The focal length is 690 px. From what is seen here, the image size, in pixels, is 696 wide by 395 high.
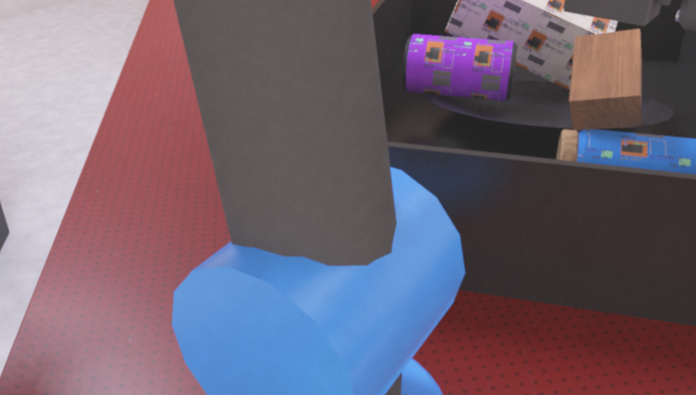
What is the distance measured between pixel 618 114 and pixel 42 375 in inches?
20.31

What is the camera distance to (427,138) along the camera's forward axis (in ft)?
2.556

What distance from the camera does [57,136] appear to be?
103.29 inches

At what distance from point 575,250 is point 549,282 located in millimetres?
35

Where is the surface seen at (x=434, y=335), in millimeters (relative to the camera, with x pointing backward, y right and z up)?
(-501, 63, -101)

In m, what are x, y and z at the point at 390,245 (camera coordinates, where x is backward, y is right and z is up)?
(-0.320, 0.020, -0.022)

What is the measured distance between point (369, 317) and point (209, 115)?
0.360ft

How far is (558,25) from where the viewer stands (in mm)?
800

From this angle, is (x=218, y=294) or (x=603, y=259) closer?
(x=218, y=294)

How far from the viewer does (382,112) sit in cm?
30.8

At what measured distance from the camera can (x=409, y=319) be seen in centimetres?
32.2

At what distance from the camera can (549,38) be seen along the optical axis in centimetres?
81.8

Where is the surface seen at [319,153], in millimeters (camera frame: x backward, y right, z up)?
(-278, -11, 18)

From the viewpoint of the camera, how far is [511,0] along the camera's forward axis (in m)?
0.801

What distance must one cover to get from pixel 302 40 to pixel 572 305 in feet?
1.172

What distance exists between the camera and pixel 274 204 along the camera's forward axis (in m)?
0.286

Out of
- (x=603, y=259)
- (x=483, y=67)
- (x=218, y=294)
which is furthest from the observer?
(x=483, y=67)

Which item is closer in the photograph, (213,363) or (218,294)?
(218,294)

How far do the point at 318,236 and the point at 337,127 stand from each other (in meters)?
0.048

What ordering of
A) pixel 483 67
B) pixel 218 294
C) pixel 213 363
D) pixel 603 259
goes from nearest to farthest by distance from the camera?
pixel 218 294 < pixel 213 363 < pixel 603 259 < pixel 483 67

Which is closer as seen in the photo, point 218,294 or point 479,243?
point 218,294

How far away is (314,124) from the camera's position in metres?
0.273

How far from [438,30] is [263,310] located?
835 millimetres
